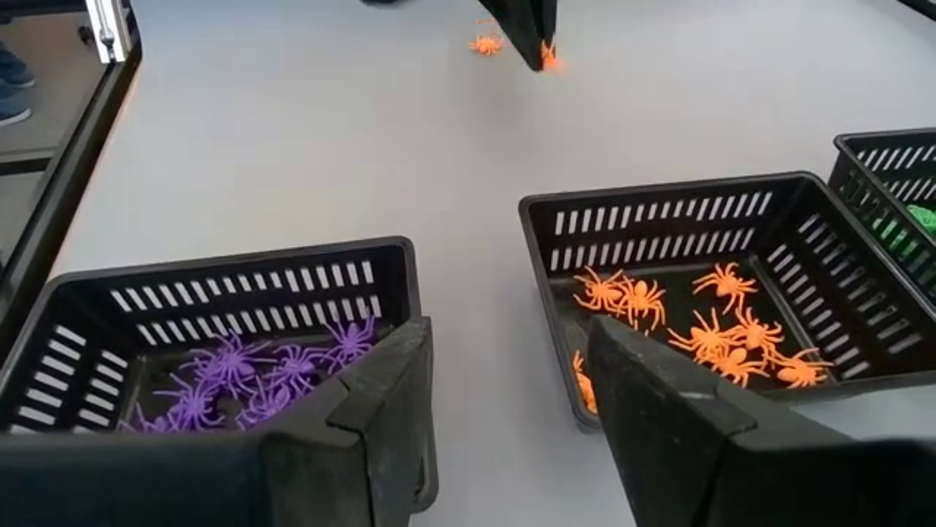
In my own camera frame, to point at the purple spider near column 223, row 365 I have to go down.
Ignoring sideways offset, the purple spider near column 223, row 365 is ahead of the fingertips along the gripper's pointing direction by 9.9 cm.
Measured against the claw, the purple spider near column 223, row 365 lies left.
